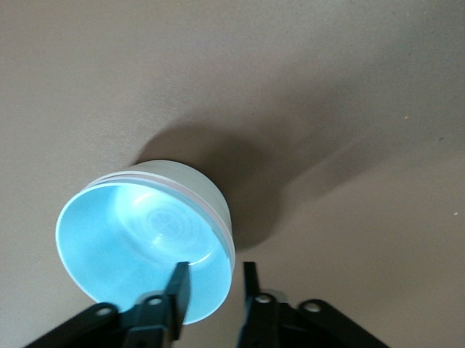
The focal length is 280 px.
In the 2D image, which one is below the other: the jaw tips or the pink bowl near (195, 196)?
The jaw tips appear below the pink bowl near (195, 196) in the 2D image.
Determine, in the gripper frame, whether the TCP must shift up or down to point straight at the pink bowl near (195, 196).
Shift up.
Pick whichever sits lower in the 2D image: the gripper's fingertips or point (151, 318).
In the 2D image, point (151, 318) appears lower than the gripper's fingertips.
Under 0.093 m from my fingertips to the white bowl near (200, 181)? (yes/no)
Yes.
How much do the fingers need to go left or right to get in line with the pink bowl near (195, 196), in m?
Approximately 0.013 m left.
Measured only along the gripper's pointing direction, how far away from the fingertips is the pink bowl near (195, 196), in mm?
The pink bowl near (195, 196): 12 mm.
